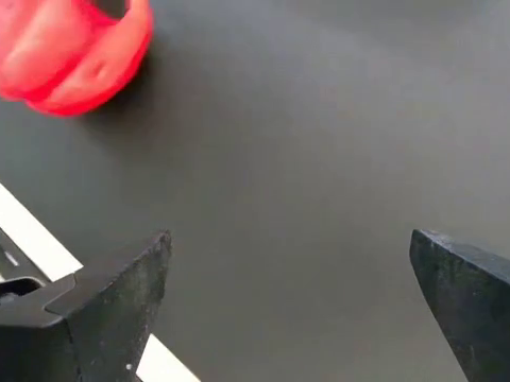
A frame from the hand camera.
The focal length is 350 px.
Prompt: Give me the range from the camera to the red pepper.
Response: 152 millimetres or so.

Prompt: What direction, left or right, puts the gripper in line with the red pepper?
Response: Easy: left.

Prompt: In the gripper's own coordinates, how far up or down is the red pepper from its approach axis?
Response: Looks like 60 millimetres up.

